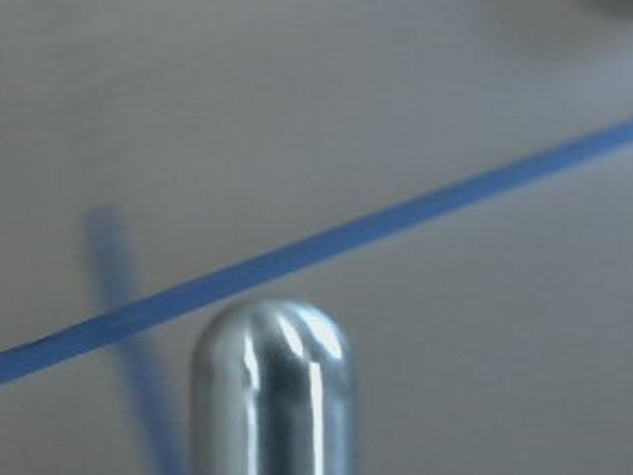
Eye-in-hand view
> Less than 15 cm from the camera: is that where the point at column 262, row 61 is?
No
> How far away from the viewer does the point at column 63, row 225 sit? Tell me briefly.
Maybe 31.4 cm.
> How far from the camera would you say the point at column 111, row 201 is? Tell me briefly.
The camera is 32.0 cm from the point at column 111, row 201.
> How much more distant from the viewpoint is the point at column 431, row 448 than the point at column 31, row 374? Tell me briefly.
The point at column 431, row 448 sits 4.7 cm further back.
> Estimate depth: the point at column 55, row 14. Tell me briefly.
The depth is 32.4 cm.
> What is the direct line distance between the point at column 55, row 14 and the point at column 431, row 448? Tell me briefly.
Roughly 19.2 cm.
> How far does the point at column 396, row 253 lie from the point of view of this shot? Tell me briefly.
35.3 cm.
